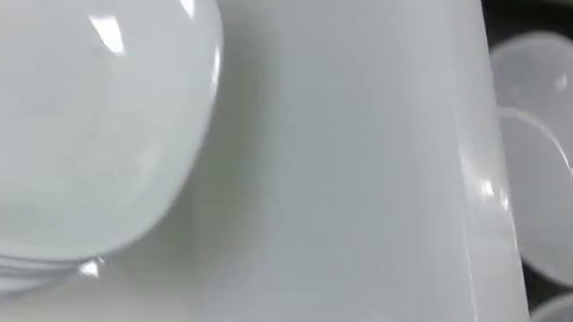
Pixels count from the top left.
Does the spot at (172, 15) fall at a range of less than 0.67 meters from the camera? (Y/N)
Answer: Y
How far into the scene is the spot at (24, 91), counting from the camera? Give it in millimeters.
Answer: 259 millimeters
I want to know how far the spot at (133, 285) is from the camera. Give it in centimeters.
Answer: 33.4 centimeters
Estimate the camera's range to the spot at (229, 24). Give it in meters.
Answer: 0.356 meters
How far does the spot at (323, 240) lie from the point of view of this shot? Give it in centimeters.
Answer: 28.6 centimeters
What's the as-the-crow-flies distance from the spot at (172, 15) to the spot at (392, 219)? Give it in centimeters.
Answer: 9.6 centimeters
